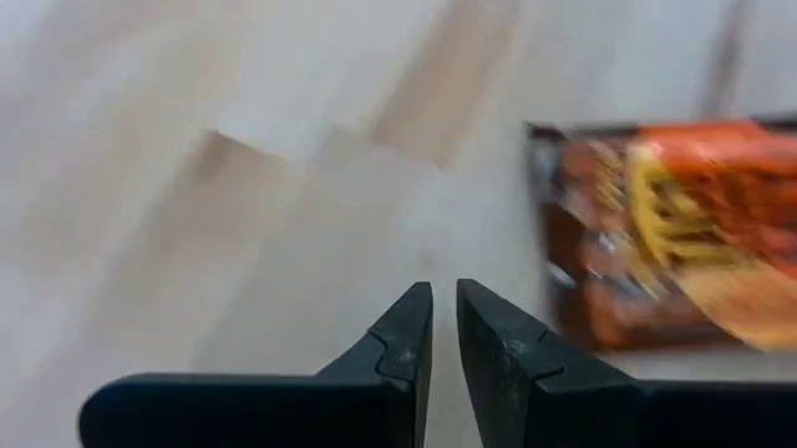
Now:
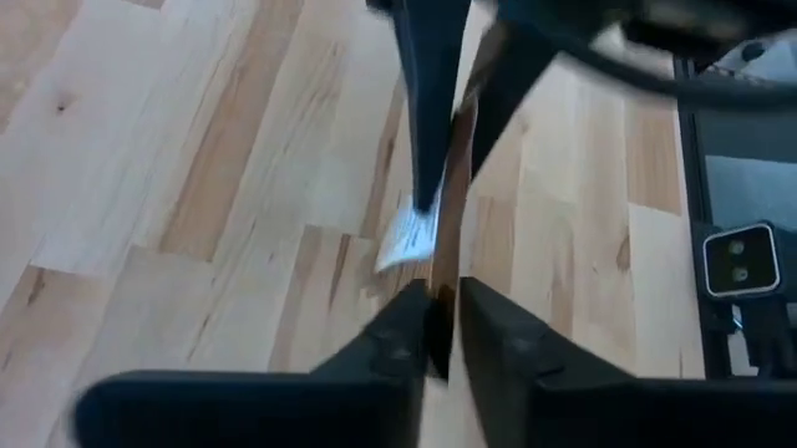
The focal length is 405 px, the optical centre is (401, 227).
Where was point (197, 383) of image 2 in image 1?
on the gripper
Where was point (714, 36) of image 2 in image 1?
moved
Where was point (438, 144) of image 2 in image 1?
moved
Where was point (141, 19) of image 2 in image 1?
out of view
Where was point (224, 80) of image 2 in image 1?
out of view
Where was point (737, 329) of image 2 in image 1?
out of view
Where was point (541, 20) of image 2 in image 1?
moved
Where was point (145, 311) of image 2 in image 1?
[341, 218]
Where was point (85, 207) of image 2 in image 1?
[288, 67]
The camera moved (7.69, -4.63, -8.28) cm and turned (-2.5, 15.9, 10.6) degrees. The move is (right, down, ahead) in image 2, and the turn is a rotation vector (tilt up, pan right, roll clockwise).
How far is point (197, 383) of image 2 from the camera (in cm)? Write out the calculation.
In image 1: it moves with the camera, so can't triangulate
Depth ≈ 3.5 cm
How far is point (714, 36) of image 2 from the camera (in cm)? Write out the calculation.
In image 1: it moved, so can't triangulate
Depth ≈ 13.1 cm
